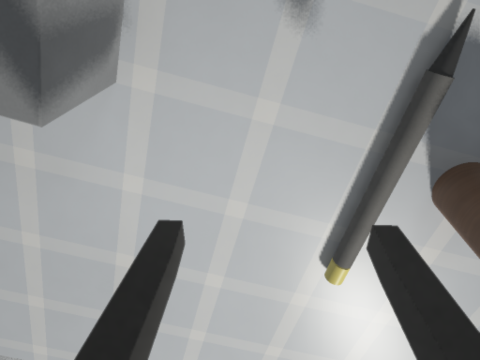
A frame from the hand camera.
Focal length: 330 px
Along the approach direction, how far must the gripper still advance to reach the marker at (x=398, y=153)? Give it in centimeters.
4.4
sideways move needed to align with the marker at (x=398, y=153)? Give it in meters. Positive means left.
-0.056
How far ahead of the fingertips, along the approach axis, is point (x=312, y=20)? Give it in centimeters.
5.7
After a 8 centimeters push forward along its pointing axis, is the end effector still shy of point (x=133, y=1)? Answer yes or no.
no
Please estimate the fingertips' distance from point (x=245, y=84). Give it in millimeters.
69
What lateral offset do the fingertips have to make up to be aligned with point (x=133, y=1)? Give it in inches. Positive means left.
2.3
